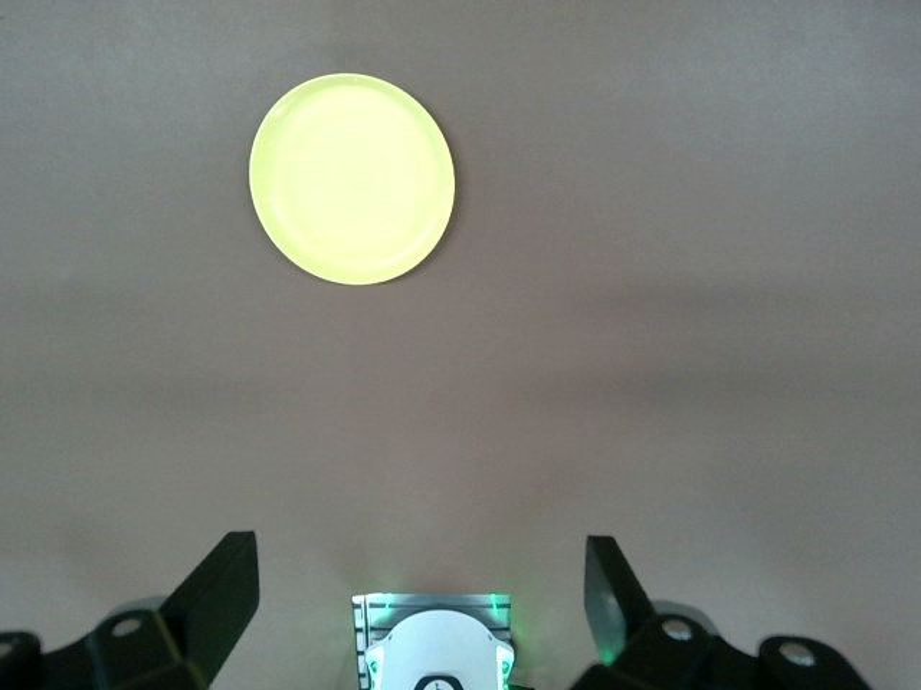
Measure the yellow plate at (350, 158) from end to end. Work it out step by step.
Real span: about 18.4 cm
Opposite edges: (351, 75), (351, 283)
Span in the image = 283 - 75 = 208 px
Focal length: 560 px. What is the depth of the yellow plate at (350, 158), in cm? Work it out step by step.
Distance from the camera = focal length * real span / span in the image = 560 * 18.4 / 208 = 49.5 cm
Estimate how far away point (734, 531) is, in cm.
64.4
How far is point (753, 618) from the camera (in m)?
0.686
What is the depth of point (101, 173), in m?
0.508
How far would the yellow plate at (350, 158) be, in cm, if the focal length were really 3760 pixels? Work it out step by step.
Distance from the camera = focal length * real span / span in the image = 3760 * 18.4 / 208 = 332.6 cm
